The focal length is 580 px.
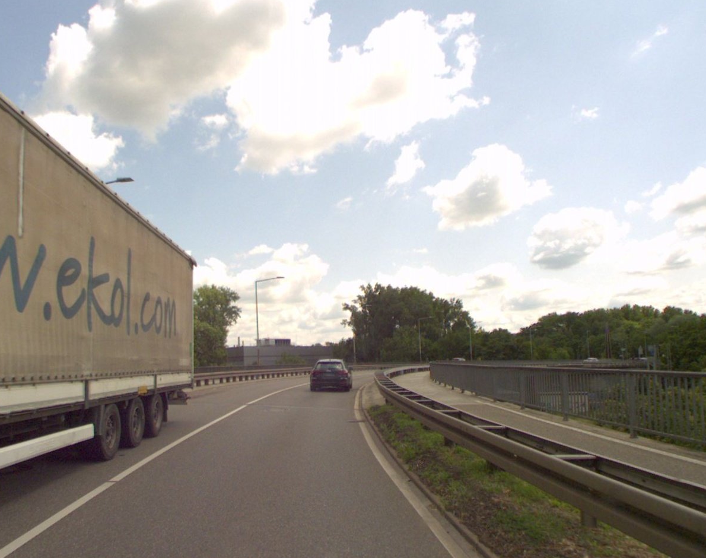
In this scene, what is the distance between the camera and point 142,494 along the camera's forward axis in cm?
626

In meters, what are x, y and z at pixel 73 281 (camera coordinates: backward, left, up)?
(-6.89, 3.54, 0.00)

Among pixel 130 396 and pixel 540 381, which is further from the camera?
pixel 540 381

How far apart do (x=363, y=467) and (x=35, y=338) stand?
4679 mm

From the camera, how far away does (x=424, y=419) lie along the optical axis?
903cm

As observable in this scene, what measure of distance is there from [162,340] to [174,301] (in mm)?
1314

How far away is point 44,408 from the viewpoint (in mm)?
5785

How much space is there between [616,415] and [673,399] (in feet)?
4.98

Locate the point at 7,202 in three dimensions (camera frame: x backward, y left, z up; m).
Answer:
(-5.41, 3.43, 0.77)

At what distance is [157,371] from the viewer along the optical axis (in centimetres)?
1038

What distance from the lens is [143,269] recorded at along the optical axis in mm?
9972

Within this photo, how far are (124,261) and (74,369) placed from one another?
8.87 ft

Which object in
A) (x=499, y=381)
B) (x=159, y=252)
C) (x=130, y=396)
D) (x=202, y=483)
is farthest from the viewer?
(x=499, y=381)

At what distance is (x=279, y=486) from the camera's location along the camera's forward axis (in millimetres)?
6856

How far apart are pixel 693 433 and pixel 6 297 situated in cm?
835

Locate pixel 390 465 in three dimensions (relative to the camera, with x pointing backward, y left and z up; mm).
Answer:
(-8202, -525, -2662)

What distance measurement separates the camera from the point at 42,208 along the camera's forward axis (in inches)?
244

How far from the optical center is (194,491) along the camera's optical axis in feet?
20.9

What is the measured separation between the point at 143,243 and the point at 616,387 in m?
8.19

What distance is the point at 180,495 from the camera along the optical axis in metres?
6.23

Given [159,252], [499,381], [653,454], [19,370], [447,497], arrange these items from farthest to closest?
[499,381] > [159,252] > [653,454] > [447,497] > [19,370]

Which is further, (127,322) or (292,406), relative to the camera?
(292,406)

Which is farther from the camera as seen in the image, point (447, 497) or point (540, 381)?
point (540, 381)
